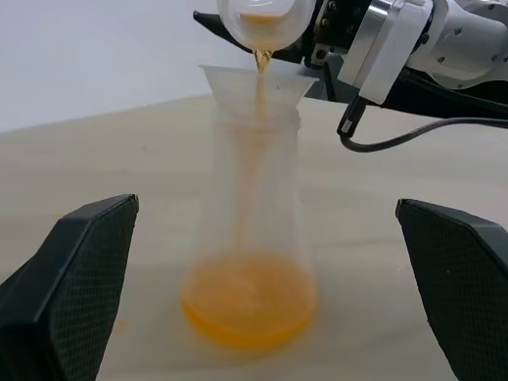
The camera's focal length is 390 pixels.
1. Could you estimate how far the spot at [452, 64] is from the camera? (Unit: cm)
26.9 centimeters
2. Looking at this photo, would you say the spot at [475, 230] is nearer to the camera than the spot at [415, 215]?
yes
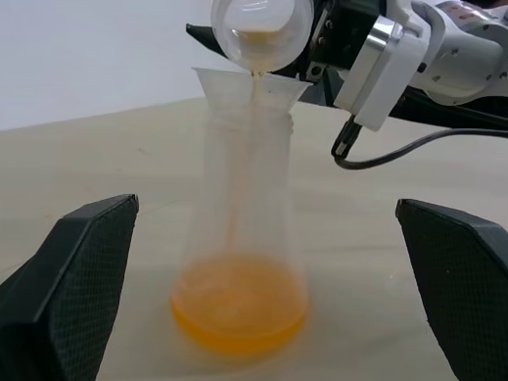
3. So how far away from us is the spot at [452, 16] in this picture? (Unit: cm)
25.9 centimeters
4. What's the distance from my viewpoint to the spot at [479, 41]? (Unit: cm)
25.4 centimeters
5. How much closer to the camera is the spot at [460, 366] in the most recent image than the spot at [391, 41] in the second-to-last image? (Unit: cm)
13.3 centimeters
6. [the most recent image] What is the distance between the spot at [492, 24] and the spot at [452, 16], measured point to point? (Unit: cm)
2.5 centimeters
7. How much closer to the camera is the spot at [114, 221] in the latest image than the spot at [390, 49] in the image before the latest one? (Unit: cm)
12.9 centimeters
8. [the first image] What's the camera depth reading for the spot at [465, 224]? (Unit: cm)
7.6 centimeters
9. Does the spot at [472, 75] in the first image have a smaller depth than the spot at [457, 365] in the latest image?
no
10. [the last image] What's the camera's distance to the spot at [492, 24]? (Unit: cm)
25.4 centimeters
